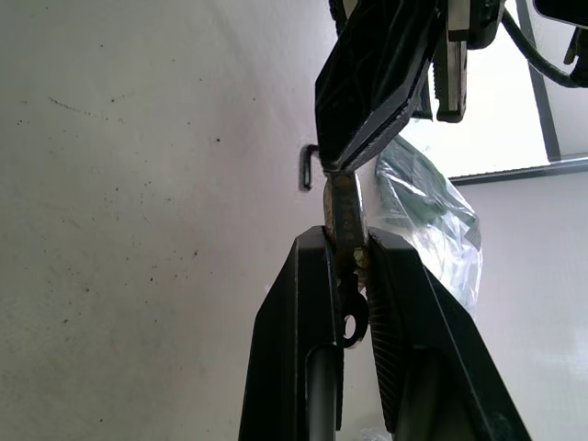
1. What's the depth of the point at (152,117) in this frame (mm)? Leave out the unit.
166
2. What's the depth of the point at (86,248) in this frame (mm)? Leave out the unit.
129
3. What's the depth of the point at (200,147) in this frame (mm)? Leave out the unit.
195
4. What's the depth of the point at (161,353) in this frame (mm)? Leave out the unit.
153
